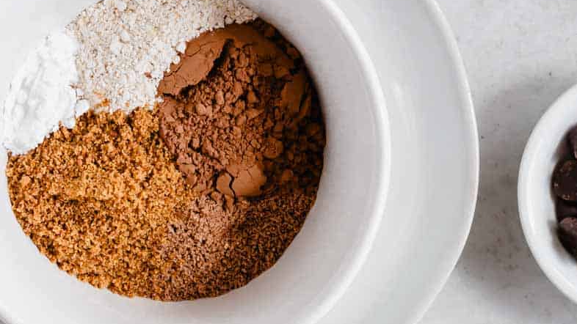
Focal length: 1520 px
**Roughly how far is the dry ingredient in mug seen at (164, 144) from the white mug seen at (100, 310) in the actual scene?**
~43 millimetres.

**Give the depth of the cocoa powder seen at (239, 155) relative to the camera.**
~369 millimetres.

**How far is the white saucer from me, looking through this camera?**
~382 millimetres.

**Please tell me the depth of the white mug seen at (100, 310) as seen from the camera.**
~366 millimetres.

**is the camera less than 200 millimetres away from the dry ingredient in mug seen at (164, 144)
Answer yes or no.**
No.

**How far is the cocoa powder seen at (239, 155) away from the white saucer seen at (407, 213)?**
~47 millimetres.

**In this photo, does pixel (181, 113) lie less than 170 millimetres from the point the shot was taken from? Answer yes or no.**
No.

**From this vantage point, how far off is pixel (572, 140)?**
~392 millimetres.

